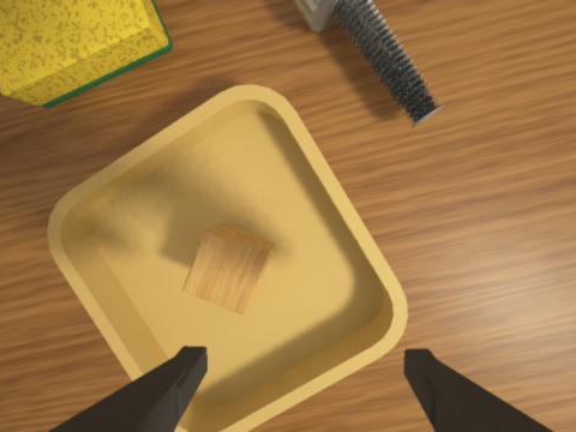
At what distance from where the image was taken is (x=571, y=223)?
0.20 metres

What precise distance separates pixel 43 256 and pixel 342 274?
203 mm

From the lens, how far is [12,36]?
18.6cm

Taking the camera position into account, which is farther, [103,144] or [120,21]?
[103,144]

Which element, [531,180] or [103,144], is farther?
[103,144]

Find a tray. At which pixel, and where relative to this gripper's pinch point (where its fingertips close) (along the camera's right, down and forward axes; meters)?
(259,193), offset (-0.025, -0.072, 0.081)

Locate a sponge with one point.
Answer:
(64,43)

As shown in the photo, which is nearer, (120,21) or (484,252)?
(120,21)

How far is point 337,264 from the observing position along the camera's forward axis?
20.8cm

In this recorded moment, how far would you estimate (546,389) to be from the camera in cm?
20.4

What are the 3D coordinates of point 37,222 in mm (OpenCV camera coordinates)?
(-169, 4, 227)

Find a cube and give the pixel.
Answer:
(228, 267)

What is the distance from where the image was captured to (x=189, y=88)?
0.694 feet

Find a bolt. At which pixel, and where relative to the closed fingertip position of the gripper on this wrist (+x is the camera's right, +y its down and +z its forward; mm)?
(375, 49), offset (40, -146, 42)

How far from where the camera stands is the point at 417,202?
0.20 meters

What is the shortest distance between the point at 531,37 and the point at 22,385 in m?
0.41

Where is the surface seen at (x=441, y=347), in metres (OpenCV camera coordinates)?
(0.102, 0.087, 0.208)

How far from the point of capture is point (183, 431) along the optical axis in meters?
0.20

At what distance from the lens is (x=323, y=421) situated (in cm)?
21.9

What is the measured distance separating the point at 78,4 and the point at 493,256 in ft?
0.93

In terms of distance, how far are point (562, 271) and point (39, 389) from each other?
36.3cm
